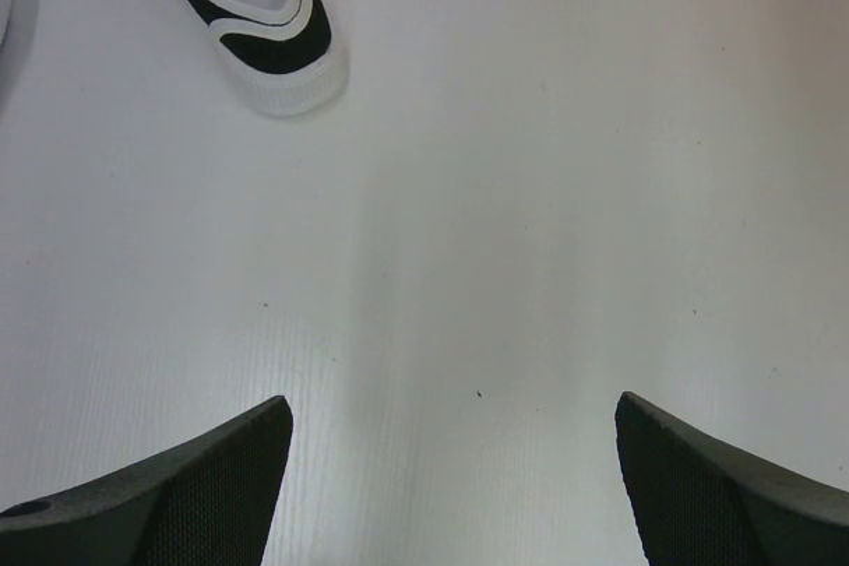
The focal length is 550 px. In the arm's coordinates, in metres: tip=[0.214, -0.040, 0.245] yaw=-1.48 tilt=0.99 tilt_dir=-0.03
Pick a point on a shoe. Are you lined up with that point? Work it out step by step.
Shoe: at (286, 64)
Where the gripper would land if lowered straight down: (391, 397)
Offset right in the image ≈ -0.071 m
Offset up in the image ≈ 0.205 m
Image right, in the arm's axes = (cos(yaw), sin(yaw)) = (cos(-1.48), sin(-1.48)) = (0.091, -0.996)
Image up, in the arm's axes = (-sin(yaw), cos(yaw)) = (0.996, 0.091)
Move = offset right × image right + offset up × image up = -0.071 × (0.091, -0.996) + 0.205 × (0.996, 0.091) = (0.198, 0.089) m
Goal = tip + move = (0.214, -0.040) + (0.198, 0.089) = (0.412, 0.049) m
Distance to move = √(0.198² + 0.089²) = 0.217 m
Lined up (within 0.02 m)? 0.217 ≥ 0.02, so no
